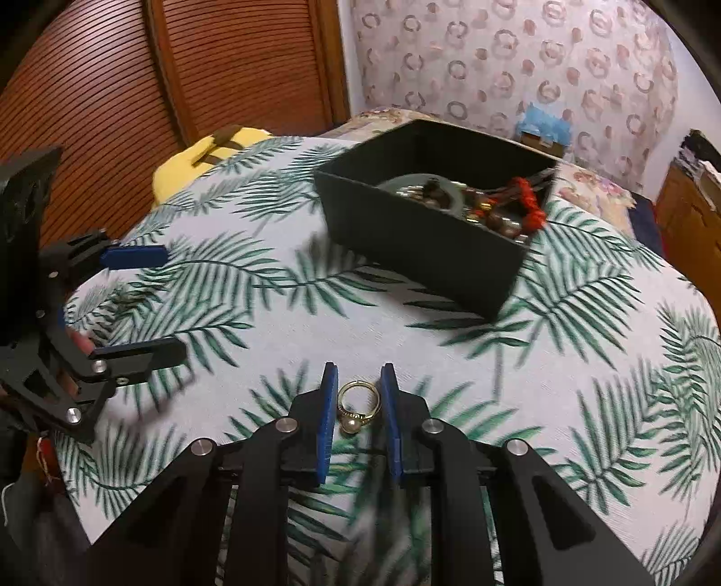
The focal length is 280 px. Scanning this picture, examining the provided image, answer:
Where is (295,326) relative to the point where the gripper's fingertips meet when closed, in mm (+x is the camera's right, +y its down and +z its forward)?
(-37, -24, 25)

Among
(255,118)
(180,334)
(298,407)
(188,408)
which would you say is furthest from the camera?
(255,118)

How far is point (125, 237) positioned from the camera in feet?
0.868

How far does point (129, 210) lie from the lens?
1.944 feet

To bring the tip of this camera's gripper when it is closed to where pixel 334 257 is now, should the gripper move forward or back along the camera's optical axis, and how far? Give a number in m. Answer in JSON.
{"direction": "forward", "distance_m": 0.054}

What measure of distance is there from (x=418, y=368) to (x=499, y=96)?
202.5 centimetres

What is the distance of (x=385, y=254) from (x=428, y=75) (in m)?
2.063

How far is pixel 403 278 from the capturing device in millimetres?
166

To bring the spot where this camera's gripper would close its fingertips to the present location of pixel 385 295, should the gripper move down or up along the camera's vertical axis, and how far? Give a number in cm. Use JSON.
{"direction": "up", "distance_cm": 4.1}

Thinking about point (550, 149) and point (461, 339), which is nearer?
point (461, 339)

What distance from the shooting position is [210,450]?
0.064 meters

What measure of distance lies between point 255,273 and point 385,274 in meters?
0.090

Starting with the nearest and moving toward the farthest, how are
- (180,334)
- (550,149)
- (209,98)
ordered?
(180,334) → (209,98) → (550,149)

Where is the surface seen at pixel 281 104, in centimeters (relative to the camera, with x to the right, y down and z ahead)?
(-30.9, -79.9, 86.7)

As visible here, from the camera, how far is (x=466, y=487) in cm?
5.4

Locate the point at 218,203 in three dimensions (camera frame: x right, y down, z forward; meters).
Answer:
(-0.153, -0.110, 0.260)

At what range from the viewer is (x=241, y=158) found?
337 millimetres

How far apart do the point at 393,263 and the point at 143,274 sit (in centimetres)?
23.2

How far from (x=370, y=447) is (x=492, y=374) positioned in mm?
69

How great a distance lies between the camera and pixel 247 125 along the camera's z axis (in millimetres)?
796

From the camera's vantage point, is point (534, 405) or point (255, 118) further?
point (255, 118)

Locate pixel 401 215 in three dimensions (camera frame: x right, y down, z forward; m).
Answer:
(0.021, -0.043, 0.130)

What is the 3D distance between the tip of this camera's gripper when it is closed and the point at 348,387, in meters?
0.007

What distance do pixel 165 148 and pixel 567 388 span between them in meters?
1.020

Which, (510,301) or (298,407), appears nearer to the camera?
(298,407)

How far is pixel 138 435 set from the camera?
4.57 inches

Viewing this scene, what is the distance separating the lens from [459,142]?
0.187 meters
